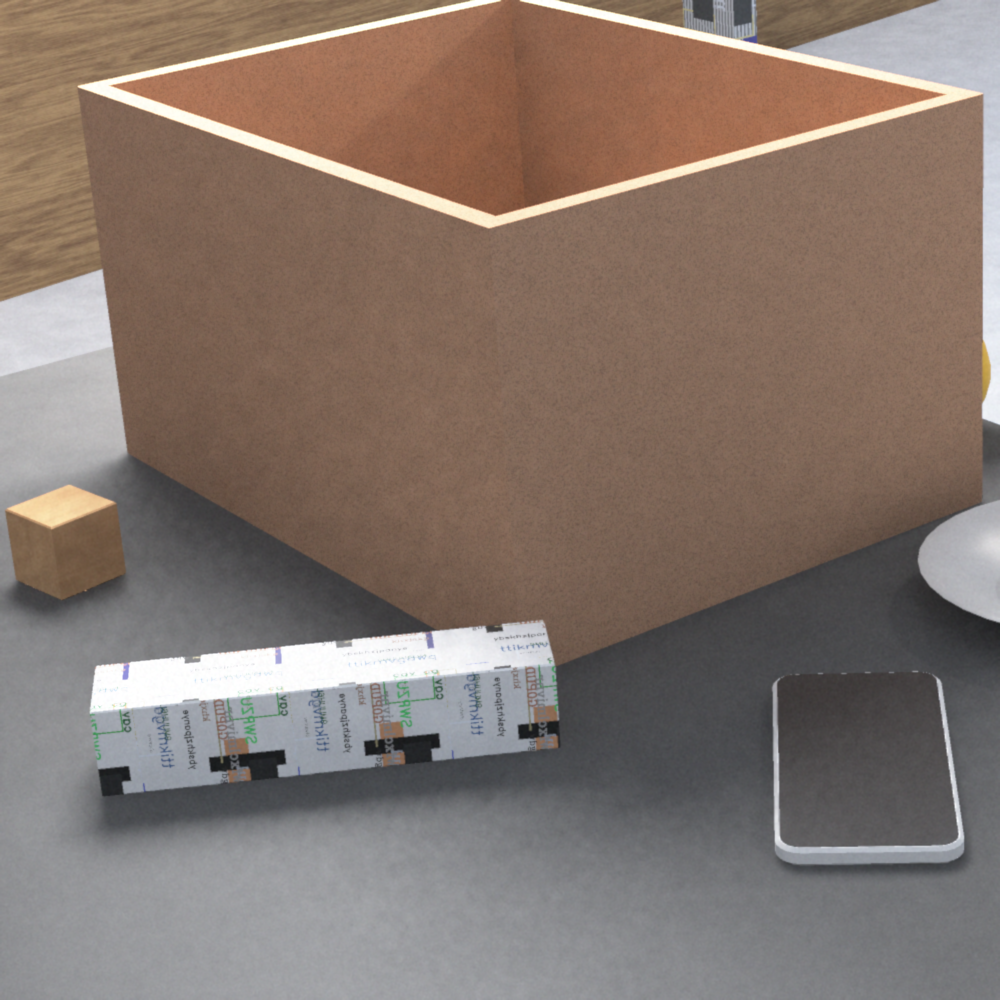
Input: Find the depth of the block at (65, 541). Report lengths in feet. Tell me briefly.
Output: Close to 4.3 feet.
Input: Can you measure the box at (324, 707) to the phone at (863, 770)? Report lengths in feet. Tell me briefly.
Output: 0.8 feet or so.
Input: Is pixel (489, 517) nearer than 9 feet to the camera or not? Answer yes or no.
Output: Yes
Input: How far is pixel (867, 357) from the block at (65, 541)? Report lengths in feet. Tell me briefly.
Output: ~1.4 feet
